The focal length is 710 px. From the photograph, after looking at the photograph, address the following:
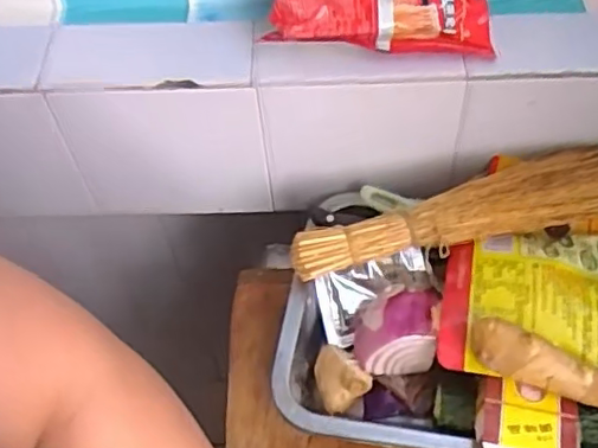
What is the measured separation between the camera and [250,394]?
1.769 ft

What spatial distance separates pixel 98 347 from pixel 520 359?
0.253 meters

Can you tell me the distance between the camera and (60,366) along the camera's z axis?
0.335 m

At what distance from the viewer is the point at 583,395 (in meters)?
0.440

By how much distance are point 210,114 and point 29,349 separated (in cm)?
24.8

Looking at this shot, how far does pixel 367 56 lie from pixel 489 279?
0.592 ft

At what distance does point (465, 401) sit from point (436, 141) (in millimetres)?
198

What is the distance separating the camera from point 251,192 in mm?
598

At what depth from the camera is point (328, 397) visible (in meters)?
0.499

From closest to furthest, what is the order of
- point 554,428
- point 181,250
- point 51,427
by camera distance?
point 51,427
point 554,428
point 181,250

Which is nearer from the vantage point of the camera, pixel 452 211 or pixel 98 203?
pixel 452 211

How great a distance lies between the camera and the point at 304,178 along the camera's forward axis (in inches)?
22.97

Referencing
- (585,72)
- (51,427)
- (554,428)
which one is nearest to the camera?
(51,427)

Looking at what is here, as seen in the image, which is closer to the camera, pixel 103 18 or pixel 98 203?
pixel 103 18

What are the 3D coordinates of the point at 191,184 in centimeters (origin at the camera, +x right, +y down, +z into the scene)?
(-8.7, -3.3, 59.0)

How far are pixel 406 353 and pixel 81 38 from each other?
33.0 centimetres

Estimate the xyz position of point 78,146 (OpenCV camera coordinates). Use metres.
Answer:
(-0.167, -0.059, 0.554)

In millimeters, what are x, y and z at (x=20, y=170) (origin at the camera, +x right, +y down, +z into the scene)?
(-218, -42, 576)

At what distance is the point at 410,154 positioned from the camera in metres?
0.562

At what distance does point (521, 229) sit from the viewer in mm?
518

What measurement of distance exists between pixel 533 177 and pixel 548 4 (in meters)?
0.139

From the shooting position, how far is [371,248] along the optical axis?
1.703 ft

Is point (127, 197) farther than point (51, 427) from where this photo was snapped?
Yes
